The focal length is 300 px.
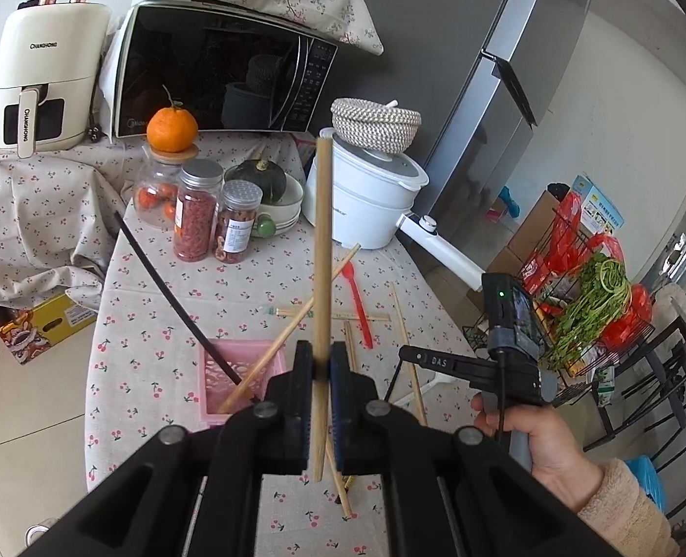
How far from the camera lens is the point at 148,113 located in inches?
14.80

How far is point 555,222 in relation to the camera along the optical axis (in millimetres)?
499

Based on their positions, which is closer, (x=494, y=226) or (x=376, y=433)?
(x=376, y=433)

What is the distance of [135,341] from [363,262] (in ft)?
1.39

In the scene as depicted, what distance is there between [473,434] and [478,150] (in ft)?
2.58

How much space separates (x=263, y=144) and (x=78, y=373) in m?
0.69

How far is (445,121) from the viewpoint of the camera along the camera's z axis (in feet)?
2.00

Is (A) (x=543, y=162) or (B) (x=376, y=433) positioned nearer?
(B) (x=376, y=433)

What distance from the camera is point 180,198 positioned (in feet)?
1.13

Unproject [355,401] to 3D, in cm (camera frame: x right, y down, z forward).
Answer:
(0.4, 3.7, 8.5)

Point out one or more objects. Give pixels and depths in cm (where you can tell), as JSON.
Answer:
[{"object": "black chopstick", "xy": [160, 282], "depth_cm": 18.1}, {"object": "pink basket", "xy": [235, 374], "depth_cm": 26.3}, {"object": "wooden chopstick", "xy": [322, 242]}]

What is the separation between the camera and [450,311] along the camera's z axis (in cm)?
113.6

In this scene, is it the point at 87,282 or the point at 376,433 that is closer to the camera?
the point at 376,433

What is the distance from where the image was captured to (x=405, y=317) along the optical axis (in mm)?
517

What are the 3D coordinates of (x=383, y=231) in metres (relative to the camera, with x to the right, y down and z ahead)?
(0.080, -0.092, 0.581)

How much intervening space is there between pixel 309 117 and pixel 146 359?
0.61m

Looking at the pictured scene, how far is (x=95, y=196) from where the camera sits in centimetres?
38.9

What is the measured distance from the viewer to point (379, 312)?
1.647 ft
